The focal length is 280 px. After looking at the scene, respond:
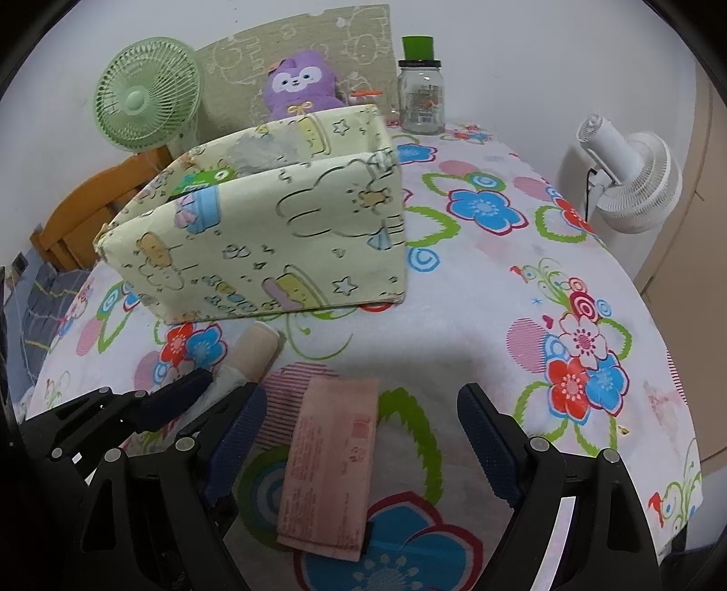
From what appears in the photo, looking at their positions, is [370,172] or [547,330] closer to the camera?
[370,172]

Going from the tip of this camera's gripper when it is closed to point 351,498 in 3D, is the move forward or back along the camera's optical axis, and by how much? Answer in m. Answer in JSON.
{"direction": "back", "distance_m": 0.025}

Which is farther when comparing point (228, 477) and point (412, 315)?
point (412, 315)

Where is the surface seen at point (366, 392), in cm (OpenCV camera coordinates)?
(0.3, 4.2, 14.1)

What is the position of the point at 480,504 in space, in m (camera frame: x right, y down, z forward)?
(0.056, 0.090, 0.099)

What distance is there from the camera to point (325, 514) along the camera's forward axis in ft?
0.329

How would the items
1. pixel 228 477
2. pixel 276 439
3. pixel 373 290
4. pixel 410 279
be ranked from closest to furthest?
pixel 228 477 < pixel 276 439 < pixel 373 290 < pixel 410 279

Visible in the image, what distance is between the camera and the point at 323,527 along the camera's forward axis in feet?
0.316

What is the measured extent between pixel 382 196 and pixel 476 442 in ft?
0.356

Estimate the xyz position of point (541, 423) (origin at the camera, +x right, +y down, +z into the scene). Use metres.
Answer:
(0.096, 0.060, 0.118)

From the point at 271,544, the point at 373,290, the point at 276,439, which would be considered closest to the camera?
the point at 271,544

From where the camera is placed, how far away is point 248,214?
117mm

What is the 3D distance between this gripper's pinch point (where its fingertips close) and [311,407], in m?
0.032

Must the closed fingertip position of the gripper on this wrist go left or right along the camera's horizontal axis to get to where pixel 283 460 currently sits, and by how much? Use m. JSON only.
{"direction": "left", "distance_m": 0.041}

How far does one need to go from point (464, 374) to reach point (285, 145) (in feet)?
0.781

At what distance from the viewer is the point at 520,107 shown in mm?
437

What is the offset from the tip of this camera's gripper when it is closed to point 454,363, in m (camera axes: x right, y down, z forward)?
(0.051, -0.007, 0.019)

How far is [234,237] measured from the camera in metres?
0.128

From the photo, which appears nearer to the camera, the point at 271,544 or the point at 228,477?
the point at 228,477

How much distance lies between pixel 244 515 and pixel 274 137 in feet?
0.937

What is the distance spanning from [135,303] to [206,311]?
0.139m

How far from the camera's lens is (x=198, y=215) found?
0.113 metres

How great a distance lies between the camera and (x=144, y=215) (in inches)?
4.40

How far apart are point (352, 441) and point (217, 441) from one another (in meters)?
0.068

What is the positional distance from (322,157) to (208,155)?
11.7 centimetres

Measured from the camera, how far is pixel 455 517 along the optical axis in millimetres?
98

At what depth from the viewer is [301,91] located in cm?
36.2
